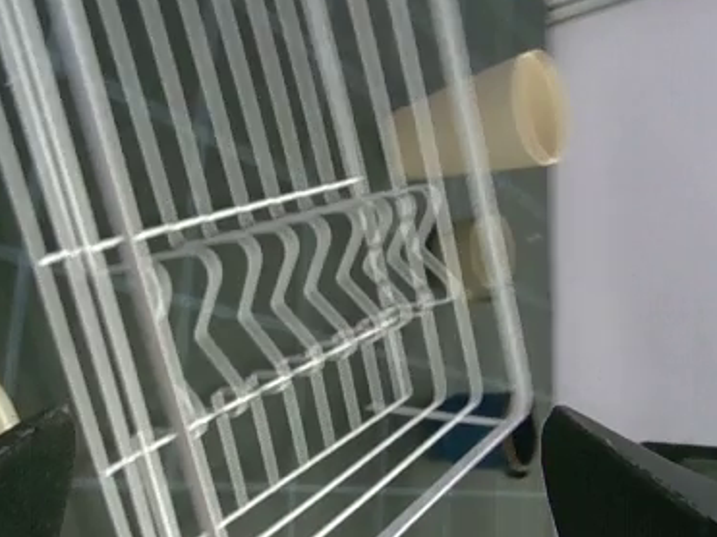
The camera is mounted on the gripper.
> What distance is the rack at <265, 246> from the camera at?
51.3 centimetres
> Am I right that the surface at <497, 501> is closer to the camera than the surface at <629, 82>, or not? (yes/no)
Yes
> In this picture, how far from the camera is the surface at <563, 391>?
90.1 centimetres
> What is the distance between the surface at <563, 391> and the rack at <265, 246>, measured point to point?
51.9 centimetres
> is the camera less than 16 centimetres away from the surface at <629, 495>
(yes/no)
Yes
> please estimate depth for the surface at <76, 317>
38.7 centimetres
> Check whether the distance from the camera to the surface at <661, 143> is below 38 centimetres. (yes/no)
No
> Checking: how far is the surface at <76, 317> from the surface at <532, 186>?
63.0 centimetres
